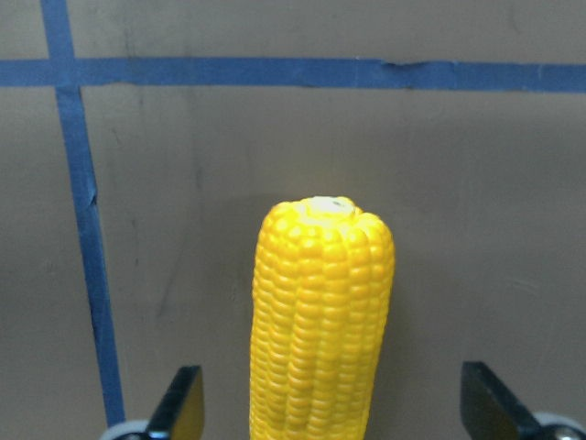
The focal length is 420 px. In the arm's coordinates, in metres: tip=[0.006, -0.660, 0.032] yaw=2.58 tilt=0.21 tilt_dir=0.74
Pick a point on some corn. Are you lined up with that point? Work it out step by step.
Corn: at (324, 258)
Going straight down, the gripper lands at: (328, 373)
Gap right in the picture ≈ -0.002 m
Gap up in the picture ≈ 0.054 m
Picture right, in the arm's axes = (cos(yaw), sin(yaw)) = (cos(2.58), sin(2.58)) = (-0.846, 0.533)
Picture up, in the arm's axes = (-sin(yaw), cos(yaw)) = (-0.533, -0.846)
Move = gap right × picture right + gap up × picture up = -0.002 × (-0.846, 0.533) + 0.054 × (-0.533, -0.846) = (-0.027, -0.047) m
New position = tip + move = (0.006, -0.660) + (-0.027, -0.047) = (-0.021, -0.707) m
Length of the move = √((-0.027)² + (-0.047)²) = 0.054 m
Lined up (within 0.02 m)? 0.054 ≥ 0.02, so no
